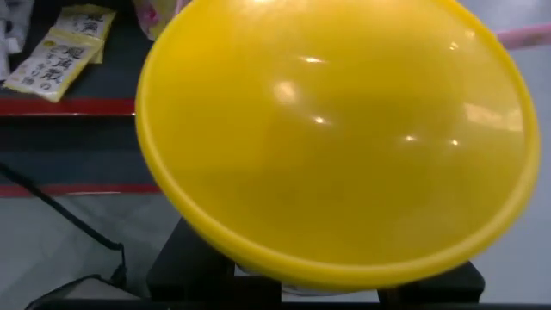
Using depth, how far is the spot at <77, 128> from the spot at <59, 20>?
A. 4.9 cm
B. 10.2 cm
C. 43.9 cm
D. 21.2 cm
C
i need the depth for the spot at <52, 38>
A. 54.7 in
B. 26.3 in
B
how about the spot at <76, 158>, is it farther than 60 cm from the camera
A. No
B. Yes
B
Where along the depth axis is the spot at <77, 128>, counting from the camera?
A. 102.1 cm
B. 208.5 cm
A
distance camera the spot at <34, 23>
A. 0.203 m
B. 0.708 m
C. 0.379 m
B
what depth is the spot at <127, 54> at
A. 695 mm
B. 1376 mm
A
